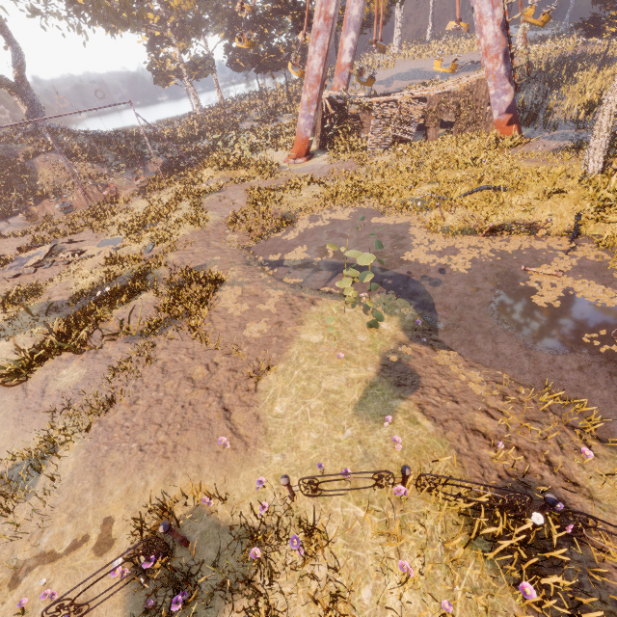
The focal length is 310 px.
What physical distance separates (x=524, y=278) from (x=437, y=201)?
601cm

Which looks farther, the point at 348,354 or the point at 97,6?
the point at 97,6

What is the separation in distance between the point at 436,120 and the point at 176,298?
22701mm

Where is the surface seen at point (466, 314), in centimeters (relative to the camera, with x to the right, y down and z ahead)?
(485, 19, 950)

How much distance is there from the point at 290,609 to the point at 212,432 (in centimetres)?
358

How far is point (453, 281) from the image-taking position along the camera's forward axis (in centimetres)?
1089

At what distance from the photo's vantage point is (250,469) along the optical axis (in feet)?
20.6

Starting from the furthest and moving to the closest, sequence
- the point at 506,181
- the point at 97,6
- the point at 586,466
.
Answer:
the point at 97,6
the point at 506,181
the point at 586,466

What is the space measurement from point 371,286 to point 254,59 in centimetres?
4610

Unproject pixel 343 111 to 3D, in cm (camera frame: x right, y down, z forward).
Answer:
(282, -1583, 2477)

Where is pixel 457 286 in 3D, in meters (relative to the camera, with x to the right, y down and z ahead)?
(5.13, -0.75, 10.62)

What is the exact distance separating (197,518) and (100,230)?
63.7 ft

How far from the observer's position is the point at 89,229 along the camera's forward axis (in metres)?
20.3

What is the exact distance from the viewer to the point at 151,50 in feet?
165

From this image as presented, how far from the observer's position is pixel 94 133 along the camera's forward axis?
33344mm

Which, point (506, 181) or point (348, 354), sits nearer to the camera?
point (348, 354)

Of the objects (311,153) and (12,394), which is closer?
(12,394)

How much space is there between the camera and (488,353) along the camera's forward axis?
27.1 feet

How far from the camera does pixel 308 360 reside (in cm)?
834

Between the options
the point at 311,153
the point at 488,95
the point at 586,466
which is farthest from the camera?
the point at 311,153

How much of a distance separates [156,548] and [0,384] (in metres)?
7.35

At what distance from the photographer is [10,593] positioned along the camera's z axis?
530 cm

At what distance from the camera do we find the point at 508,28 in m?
17.6
